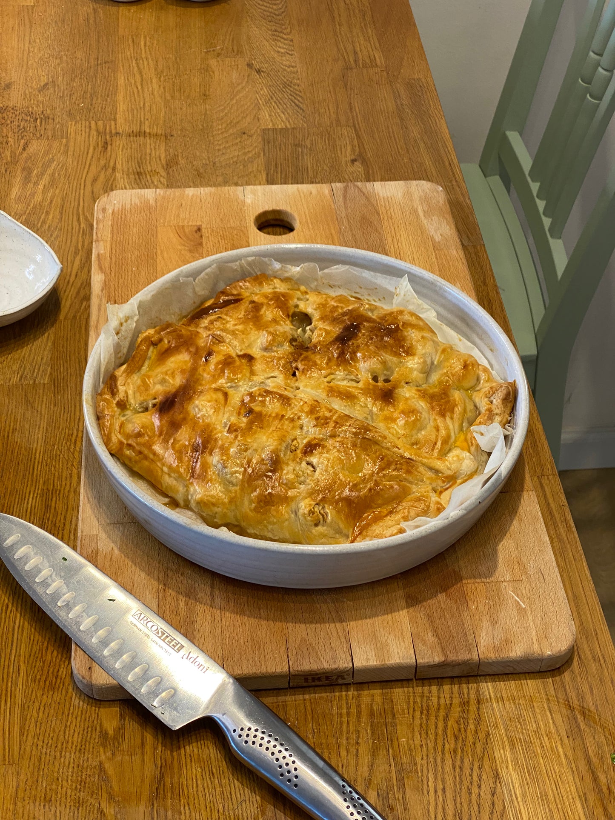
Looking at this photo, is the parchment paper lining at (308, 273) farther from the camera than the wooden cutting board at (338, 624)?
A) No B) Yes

B

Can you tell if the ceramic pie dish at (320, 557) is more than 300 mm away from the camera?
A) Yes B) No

A

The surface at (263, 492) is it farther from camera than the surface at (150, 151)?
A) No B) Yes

A

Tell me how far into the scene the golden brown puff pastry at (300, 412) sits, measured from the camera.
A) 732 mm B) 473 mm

A

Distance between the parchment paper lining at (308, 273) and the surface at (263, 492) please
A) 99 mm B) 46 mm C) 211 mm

C

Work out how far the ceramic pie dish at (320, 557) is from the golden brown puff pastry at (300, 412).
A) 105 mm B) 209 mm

A

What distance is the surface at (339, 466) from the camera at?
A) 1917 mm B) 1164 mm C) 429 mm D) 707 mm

D

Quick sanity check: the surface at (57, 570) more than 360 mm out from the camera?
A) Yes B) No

A

